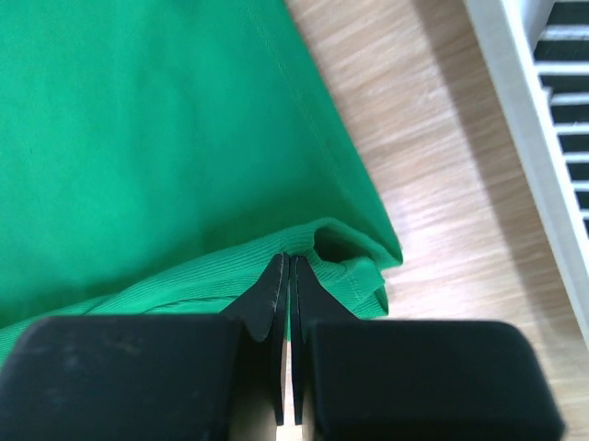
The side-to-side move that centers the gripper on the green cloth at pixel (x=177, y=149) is 7 cm left.
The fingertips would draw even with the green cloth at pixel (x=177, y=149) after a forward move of 8 cm.
